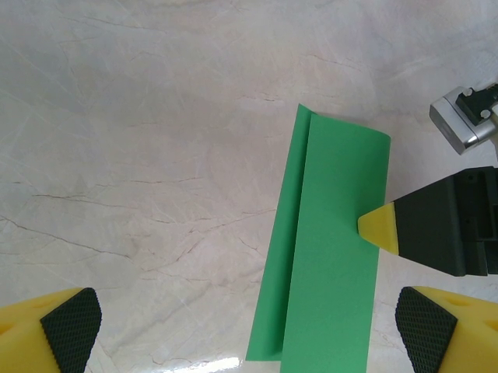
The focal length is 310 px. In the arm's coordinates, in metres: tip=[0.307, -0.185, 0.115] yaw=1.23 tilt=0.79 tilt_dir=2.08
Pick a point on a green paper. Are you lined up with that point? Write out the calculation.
Green paper: pixel (334, 268)
Spot straight below the gripper: (150, 264)
Error right in the picture ≈ 0.138 m
Error up in the picture ≈ -0.013 m
Picture right, in the arm's axes = (cos(yaw), sin(yaw)) = (cos(1.23), sin(1.23)) = (0.334, 0.942)
Picture up, in the arm's axes = (-sin(yaw), cos(yaw)) = (-0.942, 0.334)
Move = error right × picture right + error up × picture up = 0.138 × (0.334, 0.942) + (-0.013) × (-0.942, 0.334) = (0.058, 0.126) m
Target = tip + move = (0.307, -0.185) + (0.058, 0.126) = (0.365, -0.059) m
Distance to move = √(0.058² + 0.126²) = 0.139 m
Lined up (within 0.02 m)? 0.139 ≥ 0.02, so no
